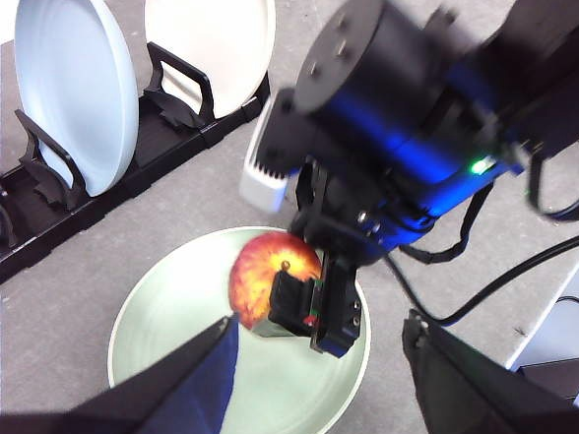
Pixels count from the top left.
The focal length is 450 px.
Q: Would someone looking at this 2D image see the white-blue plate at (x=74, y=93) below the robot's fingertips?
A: No.
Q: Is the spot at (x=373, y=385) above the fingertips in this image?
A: No.
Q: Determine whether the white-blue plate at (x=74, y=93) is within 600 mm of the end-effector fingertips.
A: Yes.
